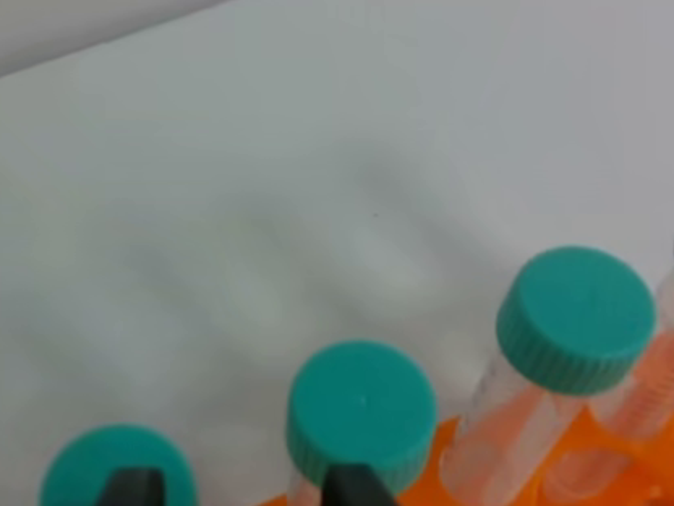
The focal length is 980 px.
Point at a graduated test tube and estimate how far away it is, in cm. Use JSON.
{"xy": [362, 404], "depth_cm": 13.2}
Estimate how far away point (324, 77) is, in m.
0.34
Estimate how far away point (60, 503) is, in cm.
12.6
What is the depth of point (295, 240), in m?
0.30
